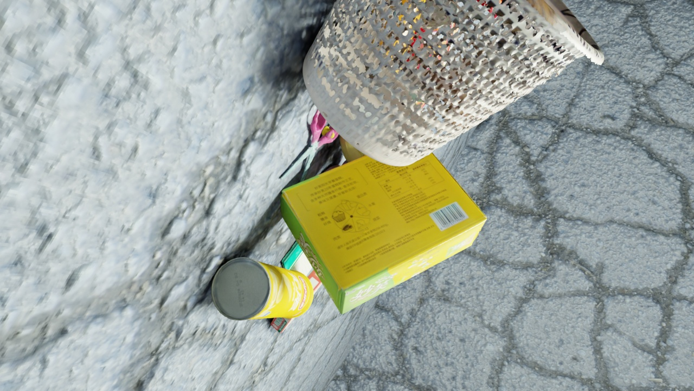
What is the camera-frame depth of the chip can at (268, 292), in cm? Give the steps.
Edge pixels: (211, 289), (313, 289)
True span across the line of sight ≈ 13.2 cm
Span in the image = 313 − 211 = 102 px
Focal length ≈ 500 px
Depth = focal length × true span / span in the image = 500 × 13.2 / 102 = 64.7 cm
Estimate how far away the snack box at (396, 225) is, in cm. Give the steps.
Edge pixels: (309, 263), (458, 183)
True span across the line of sight ≈ 21.4 cm
Span in the image = √((458 − 309)² + (263 − 183)²) = 169 px
Depth = focal length × true span / span in the image = 500 × 21.4 / 169 = 63.3 cm
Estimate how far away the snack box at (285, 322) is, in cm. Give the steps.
Edge pixels: (317, 275), (274, 329)
True span across the line of sight ≈ 11.4 cm
Span in the image = √((317 − 274)² + (329 − 275)²) = 69 px
Depth = focal length × true span / span in the image = 500 × 11.4 / 69 = 82.6 cm
